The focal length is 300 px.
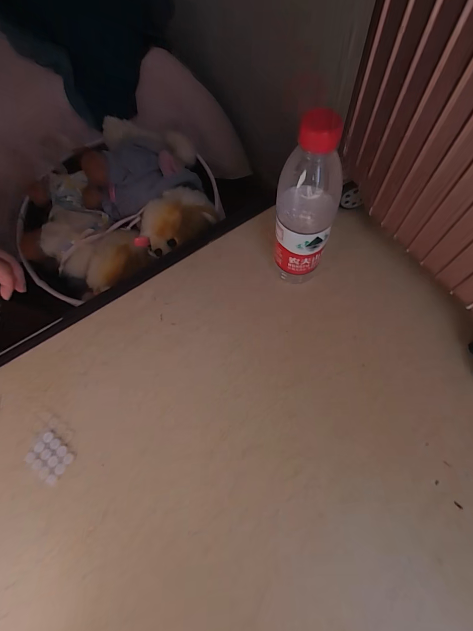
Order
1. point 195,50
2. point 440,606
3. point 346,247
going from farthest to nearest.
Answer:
point 195,50 → point 346,247 → point 440,606

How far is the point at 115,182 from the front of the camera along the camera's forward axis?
0.478m

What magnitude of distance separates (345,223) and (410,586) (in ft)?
1.264

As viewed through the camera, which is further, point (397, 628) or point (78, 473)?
point (78, 473)

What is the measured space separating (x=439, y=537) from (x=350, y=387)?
0.491ft

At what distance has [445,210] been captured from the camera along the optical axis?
257 millimetres

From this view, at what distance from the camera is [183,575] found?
1.024ft

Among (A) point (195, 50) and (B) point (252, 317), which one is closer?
(B) point (252, 317)

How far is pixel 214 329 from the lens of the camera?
0.384 meters

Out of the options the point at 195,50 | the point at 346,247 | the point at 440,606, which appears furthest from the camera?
the point at 195,50

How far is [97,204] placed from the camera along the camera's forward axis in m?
0.517

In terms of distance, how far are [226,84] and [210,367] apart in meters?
0.700

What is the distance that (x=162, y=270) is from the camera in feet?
1.367

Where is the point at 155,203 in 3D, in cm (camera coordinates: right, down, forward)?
(-12.6, -18.2, 47.4)

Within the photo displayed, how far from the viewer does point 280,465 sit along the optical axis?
0.332m

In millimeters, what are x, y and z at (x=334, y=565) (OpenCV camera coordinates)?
(93, 223, 299)

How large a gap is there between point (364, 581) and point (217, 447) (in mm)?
175

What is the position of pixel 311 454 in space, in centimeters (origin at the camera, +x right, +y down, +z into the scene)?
(8.2, 14.1, 33.0)

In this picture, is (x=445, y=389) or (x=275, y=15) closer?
(x=445, y=389)

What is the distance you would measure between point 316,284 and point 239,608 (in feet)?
1.052

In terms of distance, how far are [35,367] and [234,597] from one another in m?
0.313

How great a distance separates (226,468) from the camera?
0.338 metres

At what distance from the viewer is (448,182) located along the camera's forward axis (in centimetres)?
23.8
